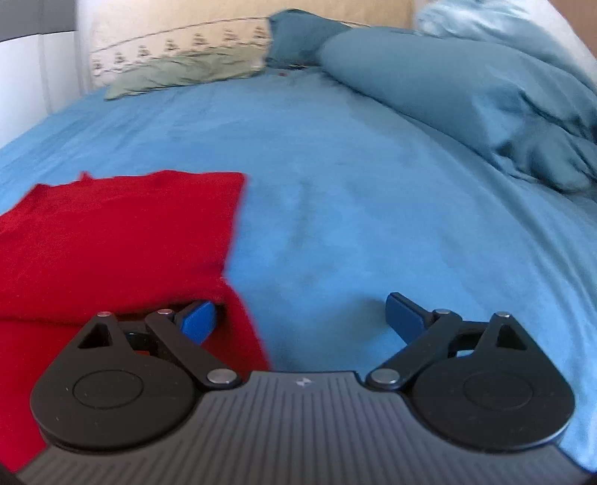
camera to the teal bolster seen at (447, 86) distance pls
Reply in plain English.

The range from the camera to the teal bolster seen at (447, 86) is 30.1cm.

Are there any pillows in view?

Yes, at the back

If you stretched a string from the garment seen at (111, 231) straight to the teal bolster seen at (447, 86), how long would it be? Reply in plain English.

In the real scene, the garment seen at (111, 231) and the teal bolster seen at (447, 86) are separated by 40.8cm, point to point.

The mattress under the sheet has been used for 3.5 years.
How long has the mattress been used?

The mattress has been used for 3.5 years.

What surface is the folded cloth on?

A bed with a blue sheet

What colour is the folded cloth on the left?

Bright red

